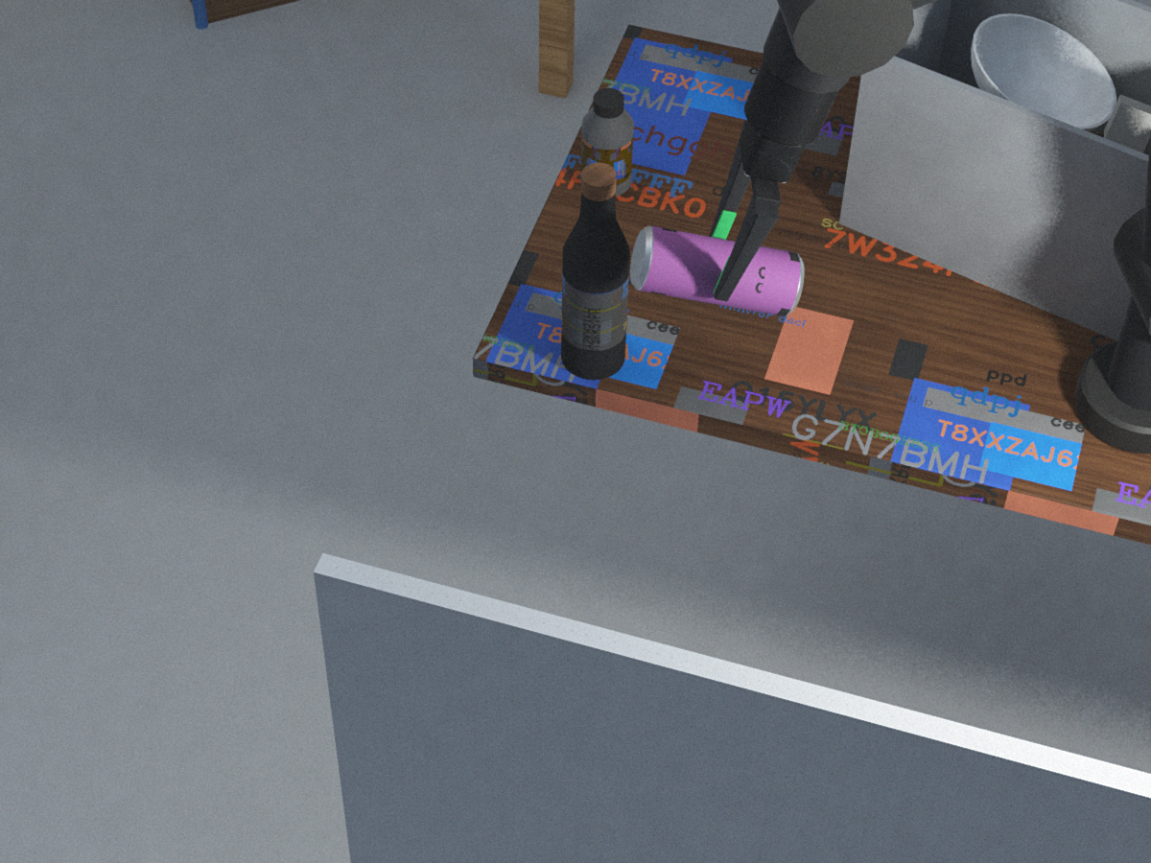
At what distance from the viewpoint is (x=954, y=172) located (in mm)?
2036

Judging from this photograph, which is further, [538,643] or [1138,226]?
[1138,226]

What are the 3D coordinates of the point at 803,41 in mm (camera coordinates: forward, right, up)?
(1553, 162, 277)

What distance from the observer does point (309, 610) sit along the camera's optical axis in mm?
2910

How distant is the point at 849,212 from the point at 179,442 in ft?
4.193

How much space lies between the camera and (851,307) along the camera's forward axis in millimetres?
2091

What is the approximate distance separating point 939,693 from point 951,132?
1.043 meters

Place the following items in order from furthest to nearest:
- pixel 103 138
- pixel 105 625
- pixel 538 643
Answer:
pixel 103 138 → pixel 105 625 → pixel 538 643

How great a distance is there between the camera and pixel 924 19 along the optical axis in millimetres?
2096

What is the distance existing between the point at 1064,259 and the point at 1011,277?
66 millimetres

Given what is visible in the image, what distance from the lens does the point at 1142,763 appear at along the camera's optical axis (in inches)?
109.29

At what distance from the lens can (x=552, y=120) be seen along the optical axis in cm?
354.1

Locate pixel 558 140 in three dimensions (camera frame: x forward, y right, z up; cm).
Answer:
(351.0, -2.7, 46.7)

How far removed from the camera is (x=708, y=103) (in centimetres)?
227.7

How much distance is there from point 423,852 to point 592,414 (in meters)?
1.182

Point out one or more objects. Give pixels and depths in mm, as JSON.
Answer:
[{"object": "can", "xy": [704, 267], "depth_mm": 1752}]

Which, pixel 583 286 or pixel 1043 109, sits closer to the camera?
pixel 583 286

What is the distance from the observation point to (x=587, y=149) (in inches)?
84.48
